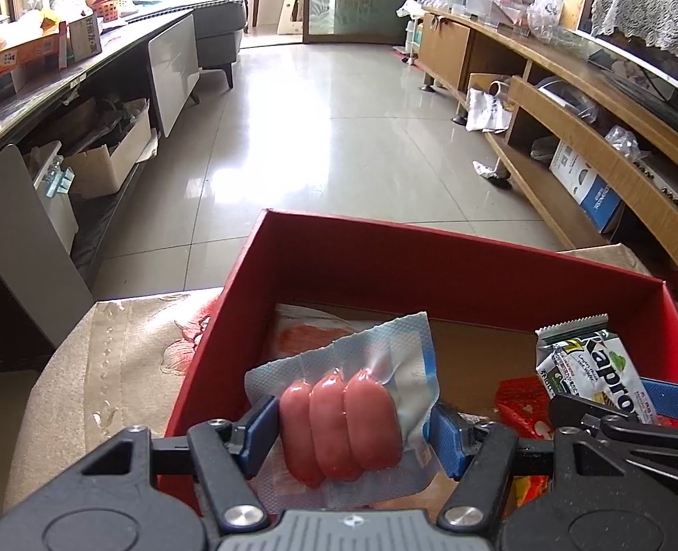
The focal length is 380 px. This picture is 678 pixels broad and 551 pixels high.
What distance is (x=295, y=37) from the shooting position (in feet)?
7.358

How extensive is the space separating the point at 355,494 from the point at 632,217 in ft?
2.304

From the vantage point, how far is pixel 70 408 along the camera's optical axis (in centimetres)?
19.2

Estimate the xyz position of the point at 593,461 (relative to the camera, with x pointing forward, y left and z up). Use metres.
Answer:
(0.069, -0.063, -0.044)

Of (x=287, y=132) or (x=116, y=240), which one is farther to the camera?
(x=287, y=132)

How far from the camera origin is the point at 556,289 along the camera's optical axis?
0.212 meters

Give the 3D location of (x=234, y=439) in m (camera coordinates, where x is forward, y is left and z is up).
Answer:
(0.098, 0.031, -0.047)

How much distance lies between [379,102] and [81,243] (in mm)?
1122

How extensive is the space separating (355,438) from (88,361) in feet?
0.677

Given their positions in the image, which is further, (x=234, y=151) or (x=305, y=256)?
(x=234, y=151)

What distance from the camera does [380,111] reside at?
121.8 cm

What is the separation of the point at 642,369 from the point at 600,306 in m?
0.058

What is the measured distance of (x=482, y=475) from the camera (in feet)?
0.225

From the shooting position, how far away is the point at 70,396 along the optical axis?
0.198 m

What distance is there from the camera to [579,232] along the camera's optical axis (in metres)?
0.595

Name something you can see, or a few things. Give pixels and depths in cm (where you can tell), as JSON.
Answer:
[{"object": "dark counter", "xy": [48, 94]}, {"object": "wafer pack", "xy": [587, 366], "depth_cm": 14.8}, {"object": "red packet", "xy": [521, 401], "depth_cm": 18.2}, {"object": "open red box", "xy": [401, 275], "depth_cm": 22.8}]

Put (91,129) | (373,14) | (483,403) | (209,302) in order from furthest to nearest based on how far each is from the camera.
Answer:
(373,14), (91,129), (209,302), (483,403)

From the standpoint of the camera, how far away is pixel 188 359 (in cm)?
22.3
